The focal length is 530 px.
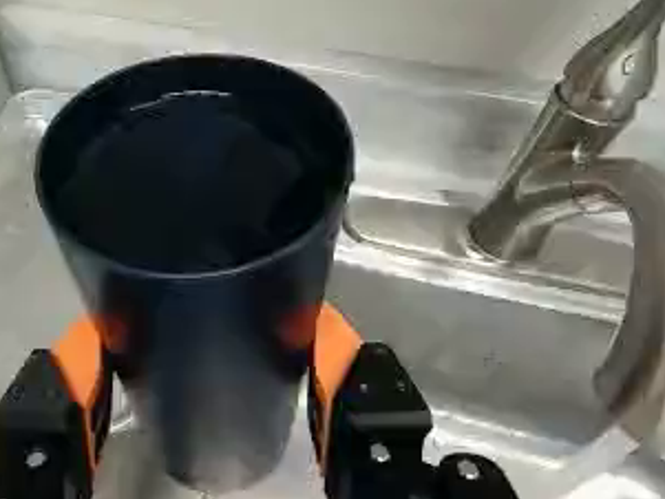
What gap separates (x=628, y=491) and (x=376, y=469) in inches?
23.19

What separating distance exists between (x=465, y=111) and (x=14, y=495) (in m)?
0.466

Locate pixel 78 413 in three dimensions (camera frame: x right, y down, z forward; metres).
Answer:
(-0.063, 0.042, 0.124)

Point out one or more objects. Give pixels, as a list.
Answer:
- dark blue cup (224,341)

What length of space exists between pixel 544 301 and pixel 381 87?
22.4 cm

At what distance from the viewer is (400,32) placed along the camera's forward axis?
0.469 meters

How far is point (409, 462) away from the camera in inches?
5.34

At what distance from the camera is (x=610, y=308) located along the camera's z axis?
489mm

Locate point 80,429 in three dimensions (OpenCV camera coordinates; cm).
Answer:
(-6.3, 4.6, 12.4)

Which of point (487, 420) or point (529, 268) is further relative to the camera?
point (487, 420)

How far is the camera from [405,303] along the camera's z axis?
0.503 metres

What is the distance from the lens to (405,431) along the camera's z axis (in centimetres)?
13.3

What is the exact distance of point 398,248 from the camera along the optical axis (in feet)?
1.578

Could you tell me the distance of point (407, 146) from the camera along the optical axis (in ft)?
1.738

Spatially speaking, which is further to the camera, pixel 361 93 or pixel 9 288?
pixel 361 93

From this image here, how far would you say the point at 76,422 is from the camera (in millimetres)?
122

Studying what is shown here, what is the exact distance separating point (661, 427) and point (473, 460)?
0.130 metres

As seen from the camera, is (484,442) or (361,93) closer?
(361,93)
